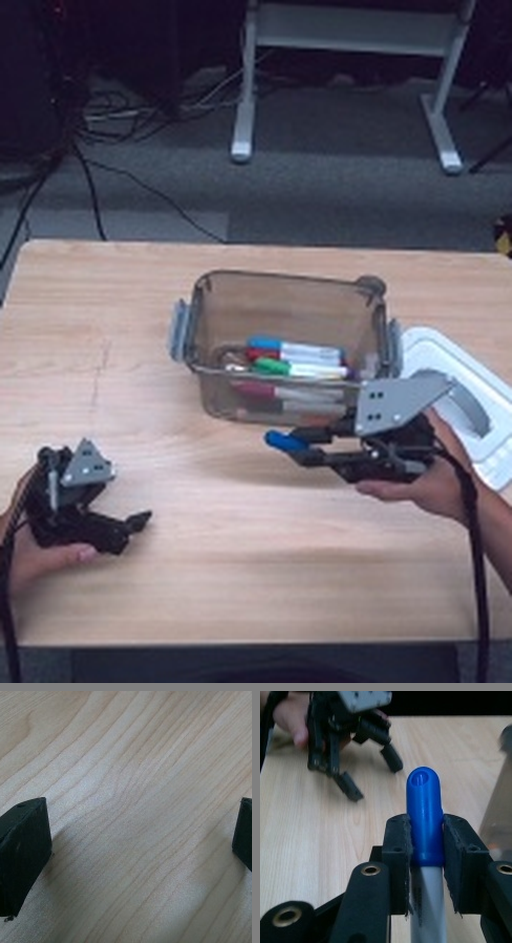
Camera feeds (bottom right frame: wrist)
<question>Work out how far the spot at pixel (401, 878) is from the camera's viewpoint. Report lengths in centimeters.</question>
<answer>About 7.1 centimeters</answer>
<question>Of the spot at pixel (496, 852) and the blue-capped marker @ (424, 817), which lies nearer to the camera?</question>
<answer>The blue-capped marker @ (424, 817)</answer>
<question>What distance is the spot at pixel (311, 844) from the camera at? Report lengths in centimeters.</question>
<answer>About 26.0 centimeters</answer>
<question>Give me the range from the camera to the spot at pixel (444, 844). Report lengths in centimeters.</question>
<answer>About 9.2 centimeters</answer>
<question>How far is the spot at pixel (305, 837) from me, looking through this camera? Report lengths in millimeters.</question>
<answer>About 266 millimeters</answer>
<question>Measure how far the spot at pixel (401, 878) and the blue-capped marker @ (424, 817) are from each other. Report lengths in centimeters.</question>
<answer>About 3.2 centimeters</answer>
